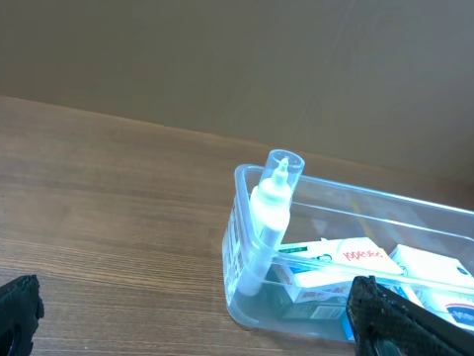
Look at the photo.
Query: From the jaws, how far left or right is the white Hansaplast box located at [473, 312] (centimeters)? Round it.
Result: Right by 27 cm.
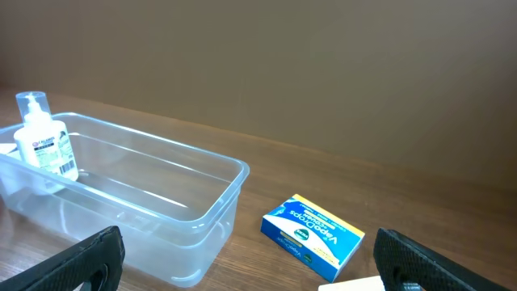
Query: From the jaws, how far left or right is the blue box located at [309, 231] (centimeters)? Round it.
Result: Right by 7 cm.
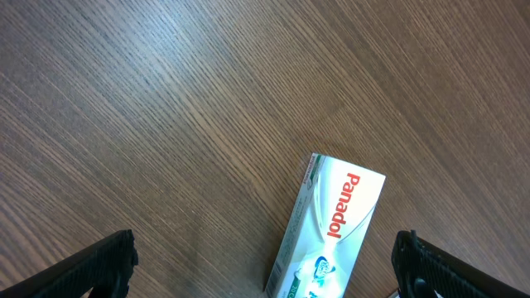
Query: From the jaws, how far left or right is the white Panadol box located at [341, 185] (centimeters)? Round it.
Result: Right by 5 cm.
